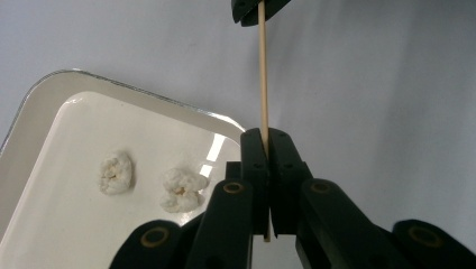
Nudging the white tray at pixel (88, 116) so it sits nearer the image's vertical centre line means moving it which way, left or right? right
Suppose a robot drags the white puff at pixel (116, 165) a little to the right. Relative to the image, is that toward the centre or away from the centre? toward the centre
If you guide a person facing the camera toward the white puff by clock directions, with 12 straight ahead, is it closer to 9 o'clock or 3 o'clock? 3 o'clock
